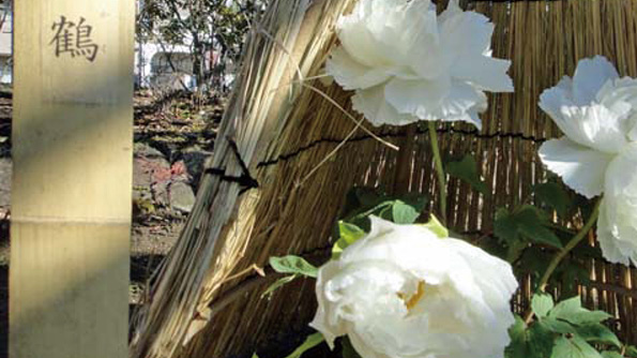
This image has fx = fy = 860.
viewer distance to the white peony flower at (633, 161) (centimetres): 68.5
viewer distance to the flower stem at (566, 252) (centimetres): 76.0
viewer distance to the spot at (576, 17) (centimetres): 91.5
